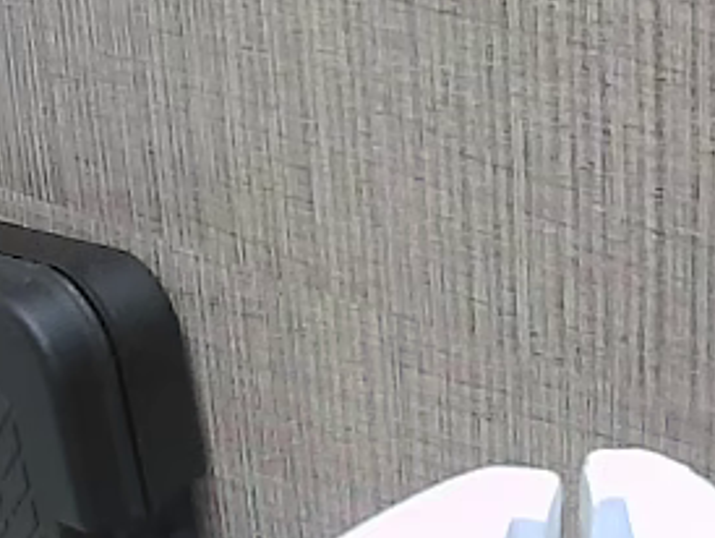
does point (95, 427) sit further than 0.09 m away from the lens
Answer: yes
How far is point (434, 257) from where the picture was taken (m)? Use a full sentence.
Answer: From the lens, point (434, 257) is about 0.144 m away.
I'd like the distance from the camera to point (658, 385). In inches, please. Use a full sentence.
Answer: The range from the camera to point (658, 385) is 5.2 in.
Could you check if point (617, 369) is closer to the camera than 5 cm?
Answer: no
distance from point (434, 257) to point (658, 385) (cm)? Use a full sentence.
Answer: In the real scene, point (434, 257) and point (658, 385) are separated by 2.7 cm, point to point.
